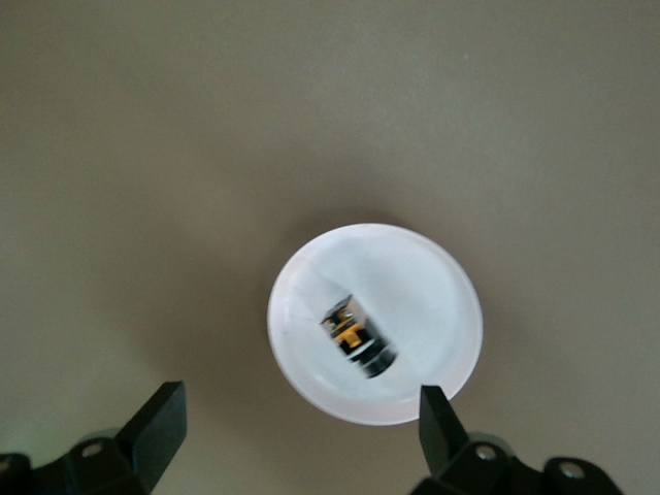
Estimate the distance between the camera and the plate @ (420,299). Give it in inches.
13.7 in
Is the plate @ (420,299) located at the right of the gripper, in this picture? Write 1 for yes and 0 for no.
1
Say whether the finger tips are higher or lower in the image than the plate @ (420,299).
lower
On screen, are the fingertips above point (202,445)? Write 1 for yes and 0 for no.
1
